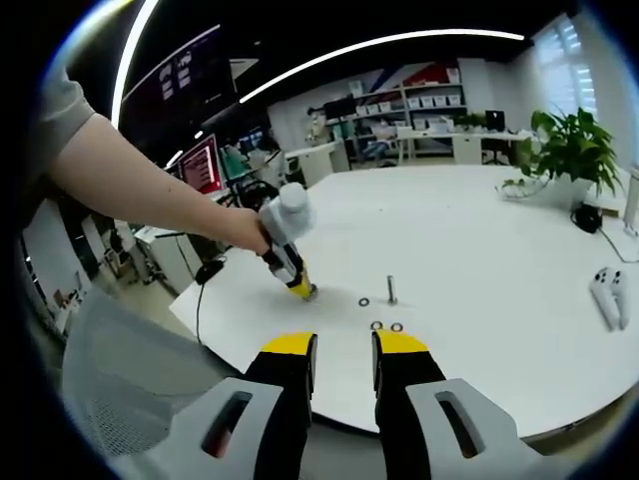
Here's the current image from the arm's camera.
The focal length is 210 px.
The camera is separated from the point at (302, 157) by 3.770 m.
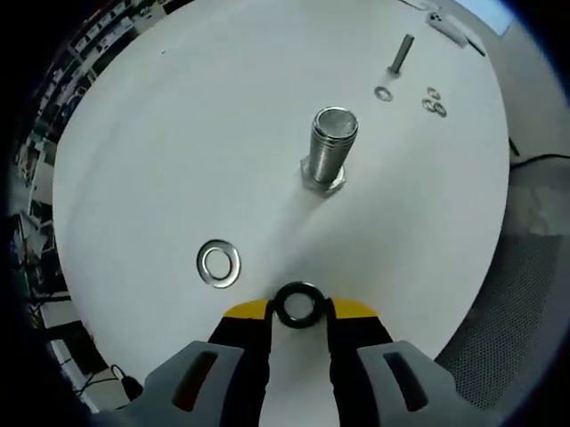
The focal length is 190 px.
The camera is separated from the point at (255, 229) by 0.133 m.
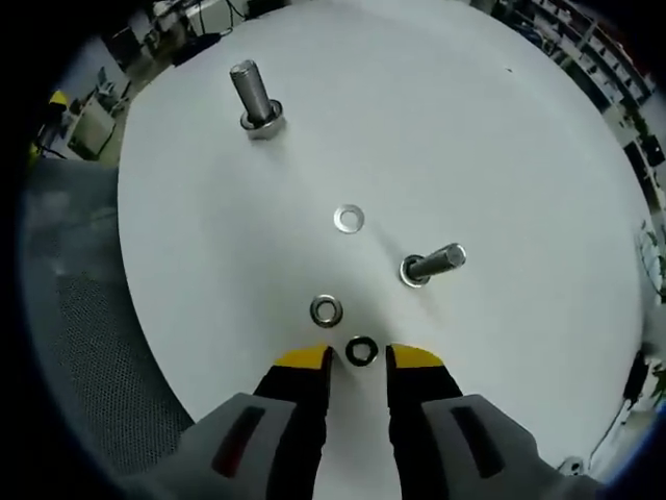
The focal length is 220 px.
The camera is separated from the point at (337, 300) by 0.130 m.
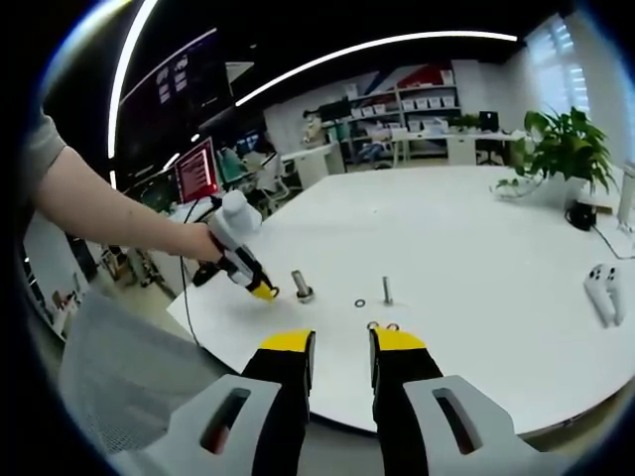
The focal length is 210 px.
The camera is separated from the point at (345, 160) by 4.485 m.
